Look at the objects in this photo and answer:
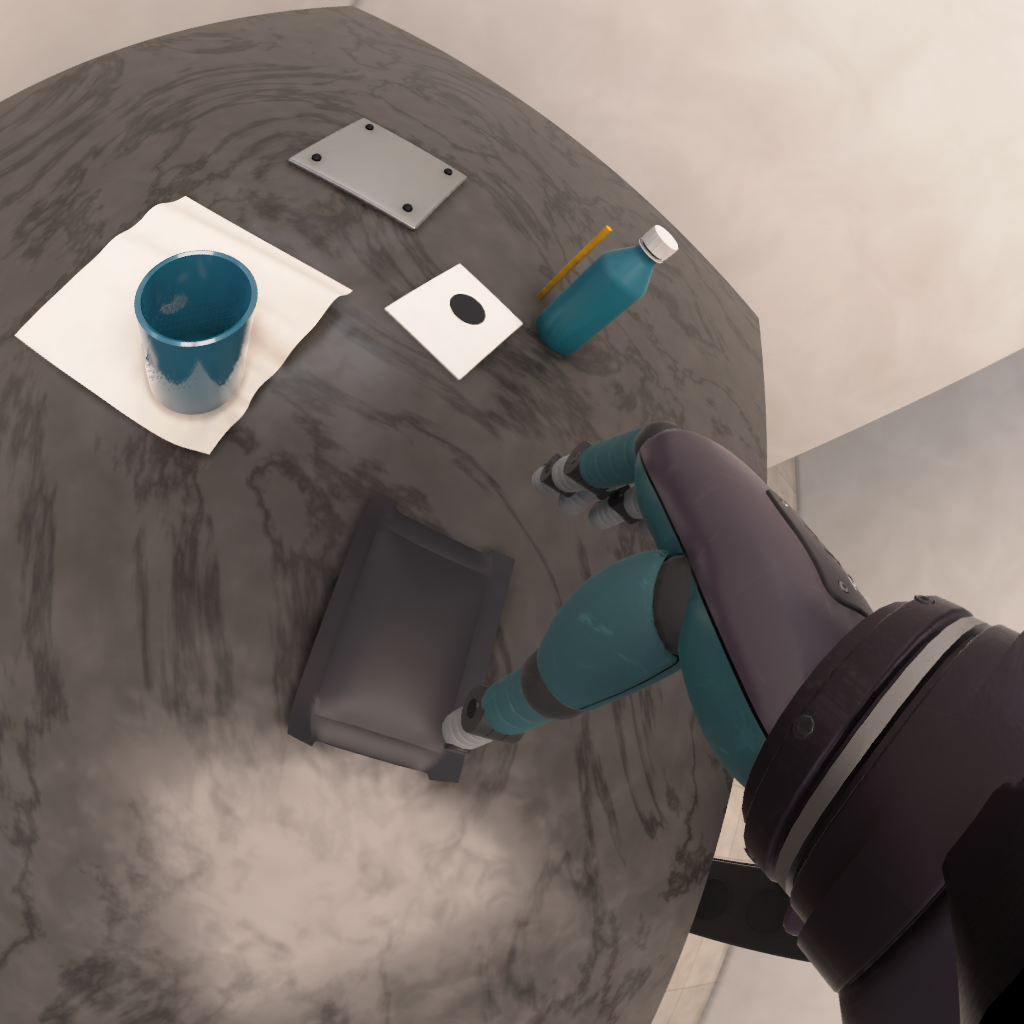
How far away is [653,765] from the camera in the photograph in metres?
0.415

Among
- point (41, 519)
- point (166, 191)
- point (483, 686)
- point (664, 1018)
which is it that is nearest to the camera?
point (483, 686)

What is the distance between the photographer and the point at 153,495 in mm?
259

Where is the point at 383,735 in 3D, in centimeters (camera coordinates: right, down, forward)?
(-8.7, 15.1, 29.3)

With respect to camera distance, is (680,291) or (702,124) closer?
(680,291)

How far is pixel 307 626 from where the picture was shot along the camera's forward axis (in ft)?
0.968

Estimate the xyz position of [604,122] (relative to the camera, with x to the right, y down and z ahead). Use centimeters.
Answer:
(31.2, -131.4, 122.7)

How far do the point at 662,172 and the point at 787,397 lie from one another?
109.8 centimetres

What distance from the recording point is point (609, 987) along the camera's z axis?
300 mm

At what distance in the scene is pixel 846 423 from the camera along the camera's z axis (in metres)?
1.793

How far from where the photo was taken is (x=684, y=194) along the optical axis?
134.6cm

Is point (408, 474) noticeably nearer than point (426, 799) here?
No

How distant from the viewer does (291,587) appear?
0.297 metres

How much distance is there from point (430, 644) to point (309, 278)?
12.28 inches

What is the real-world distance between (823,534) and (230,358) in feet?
9.158

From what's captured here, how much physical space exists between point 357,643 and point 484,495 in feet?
0.548

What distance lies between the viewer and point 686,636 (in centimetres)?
8.6

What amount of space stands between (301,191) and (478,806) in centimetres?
60.3

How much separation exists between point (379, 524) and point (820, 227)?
5.809 ft

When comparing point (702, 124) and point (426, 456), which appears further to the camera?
point (702, 124)

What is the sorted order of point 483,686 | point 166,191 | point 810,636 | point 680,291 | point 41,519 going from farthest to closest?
point 680,291 → point 166,191 → point 41,519 → point 483,686 → point 810,636

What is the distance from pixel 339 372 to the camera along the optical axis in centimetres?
36.6

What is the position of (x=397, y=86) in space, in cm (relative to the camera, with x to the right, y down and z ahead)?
(-19.1, -71.2, 56.4)
